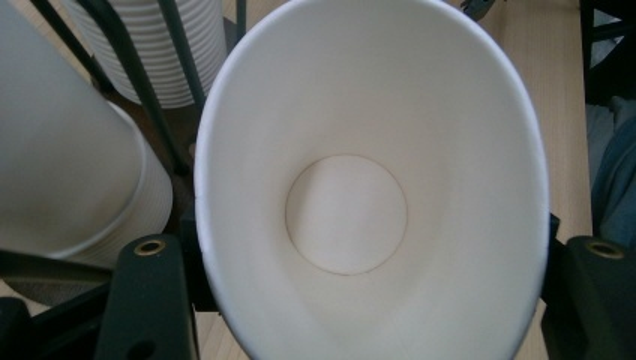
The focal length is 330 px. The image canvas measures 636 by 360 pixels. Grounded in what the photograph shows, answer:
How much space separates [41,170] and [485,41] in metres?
0.124

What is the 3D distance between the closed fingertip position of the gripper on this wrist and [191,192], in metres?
0.109

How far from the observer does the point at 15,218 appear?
0.098m

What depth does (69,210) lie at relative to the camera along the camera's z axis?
109 mm

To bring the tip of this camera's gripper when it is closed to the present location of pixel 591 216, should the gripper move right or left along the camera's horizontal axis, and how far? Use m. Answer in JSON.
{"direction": "right", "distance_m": 0.209}

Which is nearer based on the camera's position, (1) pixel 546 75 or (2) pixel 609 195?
(2) pixel 609 195

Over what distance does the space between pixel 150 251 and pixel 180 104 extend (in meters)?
0.151

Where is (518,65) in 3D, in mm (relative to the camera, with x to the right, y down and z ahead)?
(184, -104, 293)

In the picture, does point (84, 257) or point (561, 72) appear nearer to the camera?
point (84, 257)

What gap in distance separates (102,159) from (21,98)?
3.3cm

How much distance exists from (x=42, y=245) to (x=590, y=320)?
6.15 inches

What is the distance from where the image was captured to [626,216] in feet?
0.753

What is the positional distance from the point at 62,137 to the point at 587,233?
0.313 m

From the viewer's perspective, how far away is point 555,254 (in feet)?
0.231

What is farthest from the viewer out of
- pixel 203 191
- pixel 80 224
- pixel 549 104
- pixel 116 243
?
pixel 549 104

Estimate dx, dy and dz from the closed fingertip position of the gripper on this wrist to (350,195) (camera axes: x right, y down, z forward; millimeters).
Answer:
(4, 1, 33)

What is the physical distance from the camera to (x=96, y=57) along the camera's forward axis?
0.172 meters

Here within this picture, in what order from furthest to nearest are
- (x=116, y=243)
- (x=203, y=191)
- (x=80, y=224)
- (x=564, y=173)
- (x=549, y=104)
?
(x=549, y=104)
(x=564, y=173)
(x=116, y=243)
(x=80, y=224)
(x=203, y=191)

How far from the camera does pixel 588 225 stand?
23.9cm

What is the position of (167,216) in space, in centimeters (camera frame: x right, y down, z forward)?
(-8.1, 2.0, 17.5)

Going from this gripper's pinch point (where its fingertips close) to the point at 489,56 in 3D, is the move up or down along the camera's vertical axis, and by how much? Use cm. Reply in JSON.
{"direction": "up", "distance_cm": 3.5}

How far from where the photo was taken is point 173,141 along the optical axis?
157 millimetres

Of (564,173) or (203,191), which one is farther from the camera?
(564,173)

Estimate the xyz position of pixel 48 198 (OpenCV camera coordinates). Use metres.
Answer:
(-0.084, 0.006, 0.101)

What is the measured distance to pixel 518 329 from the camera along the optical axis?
0.065m

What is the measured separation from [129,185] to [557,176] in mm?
289

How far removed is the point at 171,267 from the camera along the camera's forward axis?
6.4cm
